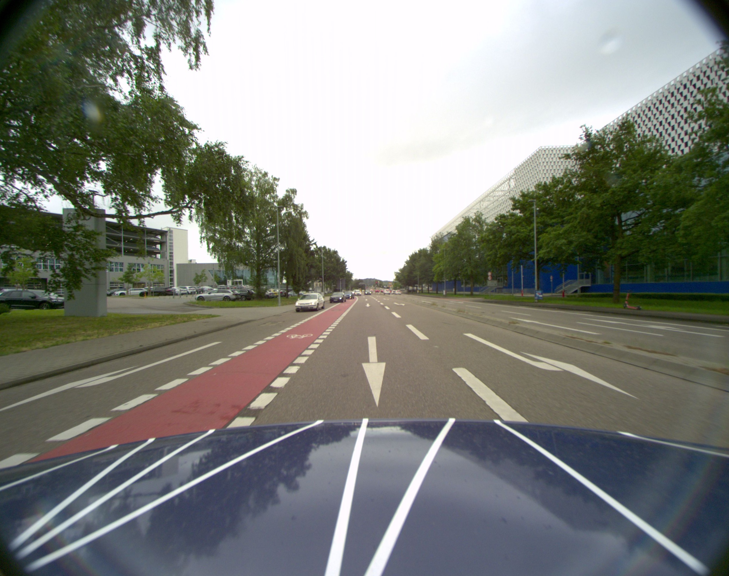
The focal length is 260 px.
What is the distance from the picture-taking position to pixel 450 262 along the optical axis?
50657 millimetres

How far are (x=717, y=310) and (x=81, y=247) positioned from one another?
112 feet

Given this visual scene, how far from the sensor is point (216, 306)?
25.6 m

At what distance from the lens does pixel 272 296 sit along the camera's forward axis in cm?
3811

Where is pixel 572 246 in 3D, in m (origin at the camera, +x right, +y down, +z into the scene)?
(18.76, -4.03, 23.27)

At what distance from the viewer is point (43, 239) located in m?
10.7

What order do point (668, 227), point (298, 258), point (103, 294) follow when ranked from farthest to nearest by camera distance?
point (298, 258)
point (668, 227)
point (103, 294)

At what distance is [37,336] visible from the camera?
8.90 m

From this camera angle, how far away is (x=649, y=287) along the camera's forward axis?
37.9 metres

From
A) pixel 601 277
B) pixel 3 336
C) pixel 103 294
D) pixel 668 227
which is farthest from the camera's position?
pixel 601 277

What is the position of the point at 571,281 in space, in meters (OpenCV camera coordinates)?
(40.52, -1.86, 50.52)

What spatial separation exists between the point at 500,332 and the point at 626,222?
2087 cm

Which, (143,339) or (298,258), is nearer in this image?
(143,339)

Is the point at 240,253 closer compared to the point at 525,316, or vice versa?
the point at 525,316

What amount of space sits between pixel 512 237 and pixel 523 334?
25974 mm

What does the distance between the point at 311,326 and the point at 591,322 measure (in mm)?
13071

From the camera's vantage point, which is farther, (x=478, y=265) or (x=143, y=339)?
(x=478, y=265)

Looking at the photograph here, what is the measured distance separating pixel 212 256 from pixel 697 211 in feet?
112

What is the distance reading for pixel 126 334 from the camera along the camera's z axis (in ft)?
32.5

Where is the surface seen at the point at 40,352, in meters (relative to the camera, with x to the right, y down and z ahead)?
(-9.00, 1.70, 7.08)

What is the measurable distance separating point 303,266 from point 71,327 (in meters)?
21.0

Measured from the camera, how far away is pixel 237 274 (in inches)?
1094

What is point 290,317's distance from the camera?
664 inches
